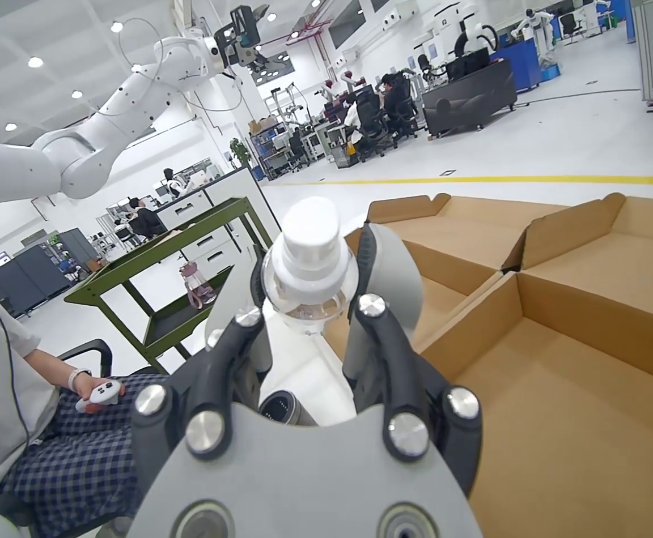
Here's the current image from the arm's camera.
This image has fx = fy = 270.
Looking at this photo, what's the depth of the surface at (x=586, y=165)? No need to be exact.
161 centimetres
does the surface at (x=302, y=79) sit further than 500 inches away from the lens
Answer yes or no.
No
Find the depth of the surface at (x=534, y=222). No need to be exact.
30 centimetres
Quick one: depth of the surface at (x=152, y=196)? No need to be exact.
558 centimetres
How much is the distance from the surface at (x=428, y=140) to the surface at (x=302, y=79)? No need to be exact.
384 centimetres
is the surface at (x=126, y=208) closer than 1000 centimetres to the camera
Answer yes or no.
Yes
